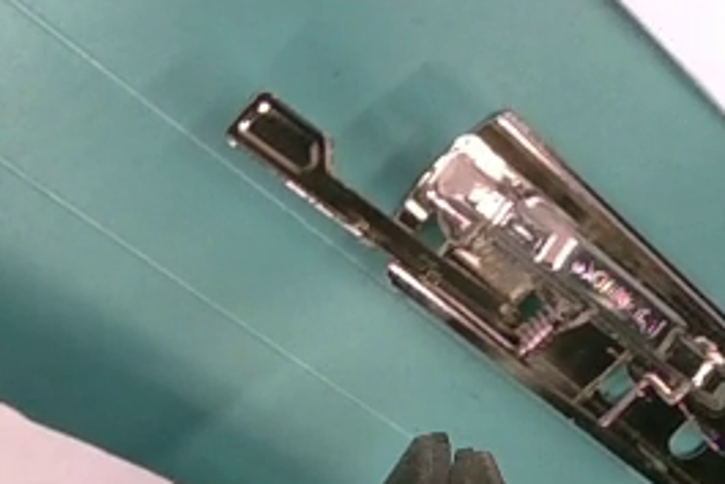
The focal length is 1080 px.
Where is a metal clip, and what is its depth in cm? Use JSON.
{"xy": [502, 242], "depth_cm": 18.4}
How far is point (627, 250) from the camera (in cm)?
19.0
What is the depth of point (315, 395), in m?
0.192
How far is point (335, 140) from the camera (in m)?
0.172
